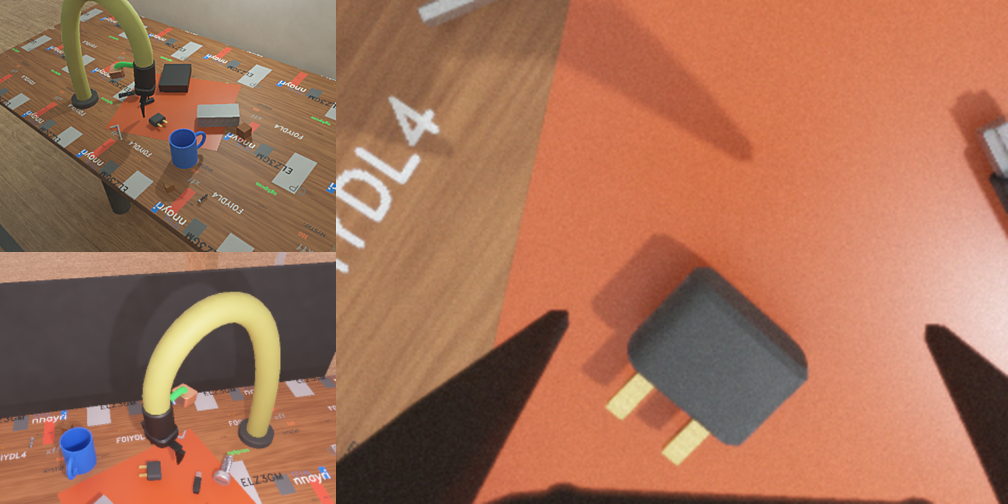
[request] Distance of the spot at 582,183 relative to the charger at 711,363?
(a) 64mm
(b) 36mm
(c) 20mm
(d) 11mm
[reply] (a)
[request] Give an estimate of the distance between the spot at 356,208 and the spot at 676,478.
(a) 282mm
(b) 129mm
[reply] (b)
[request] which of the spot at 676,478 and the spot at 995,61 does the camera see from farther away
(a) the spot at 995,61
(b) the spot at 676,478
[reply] (b)
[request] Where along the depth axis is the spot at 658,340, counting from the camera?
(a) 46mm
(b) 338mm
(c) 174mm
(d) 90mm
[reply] (c)
